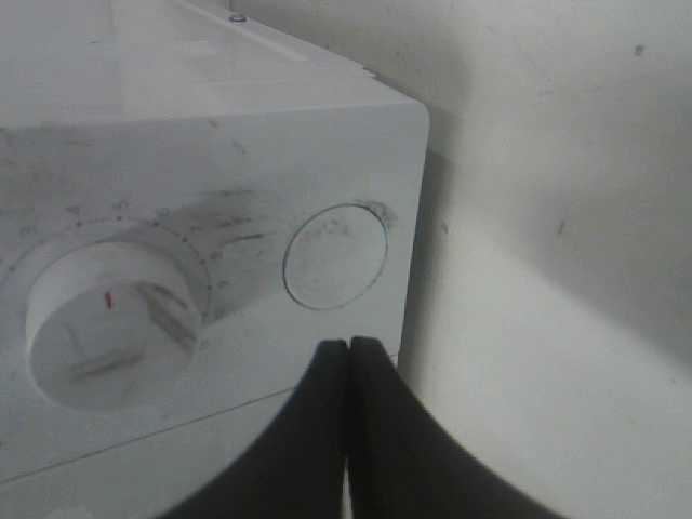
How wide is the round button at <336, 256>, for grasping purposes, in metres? 0.035 metres
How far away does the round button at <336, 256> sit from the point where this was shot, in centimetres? 16.3 centimetres
